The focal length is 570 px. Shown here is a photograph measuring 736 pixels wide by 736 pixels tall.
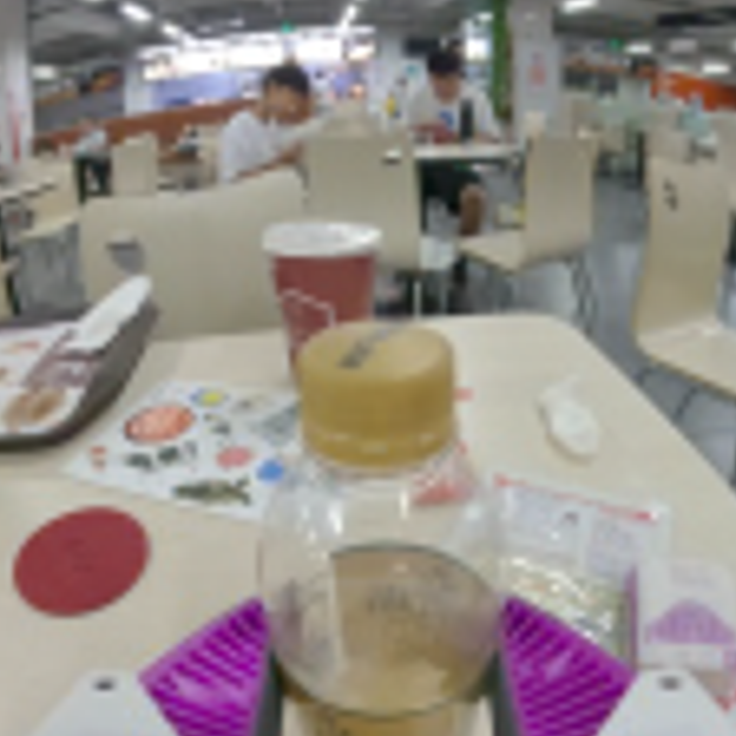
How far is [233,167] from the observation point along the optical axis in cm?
229.0

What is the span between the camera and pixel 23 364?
520 mm

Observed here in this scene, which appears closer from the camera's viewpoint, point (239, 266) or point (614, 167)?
point (239, 266)

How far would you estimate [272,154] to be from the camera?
230.6 cm

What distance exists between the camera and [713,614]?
207 millimetres

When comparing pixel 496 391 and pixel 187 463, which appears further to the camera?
pixel 496 391

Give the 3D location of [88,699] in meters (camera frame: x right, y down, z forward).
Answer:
(-0.050, 0.058, 0.080)

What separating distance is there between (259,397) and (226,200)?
0.46m

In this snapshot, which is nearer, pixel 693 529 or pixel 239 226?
pixel 693 529

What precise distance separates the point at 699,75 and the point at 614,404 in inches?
328.13

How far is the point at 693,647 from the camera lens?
0.19 metres

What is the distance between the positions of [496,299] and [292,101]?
131.4cm

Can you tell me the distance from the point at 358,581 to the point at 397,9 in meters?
8.18

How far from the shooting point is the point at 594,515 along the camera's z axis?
31.1 cm

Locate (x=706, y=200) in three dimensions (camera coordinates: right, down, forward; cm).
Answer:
(85.2, -43.1, 122.7)

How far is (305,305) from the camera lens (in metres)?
0.42

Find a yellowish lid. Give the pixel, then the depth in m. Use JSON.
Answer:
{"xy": [377, 397], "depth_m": 0.088}

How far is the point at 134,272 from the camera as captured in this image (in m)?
0.78
